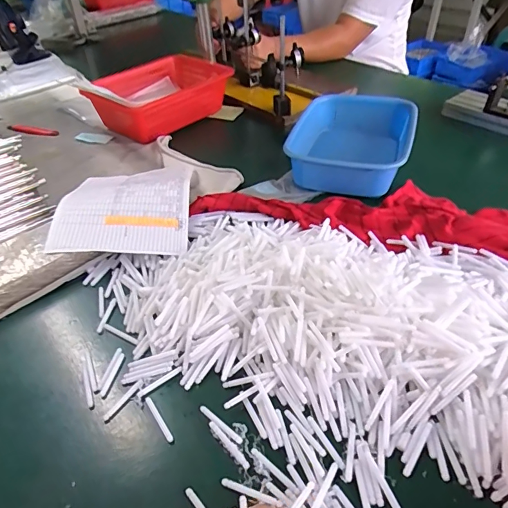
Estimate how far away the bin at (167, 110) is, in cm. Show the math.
Edge pixels: (100, 117), (234, 72)
Real size ≈ 34.5 cm
Size in pixels = √((234 − 100)² + (117 − 72)²) = 141 px
Focal length ≈ 420 px
Depth = focal length × real size ÷ size in pixels = 420 × 34.5 ÷ 141 = 102.8 cm
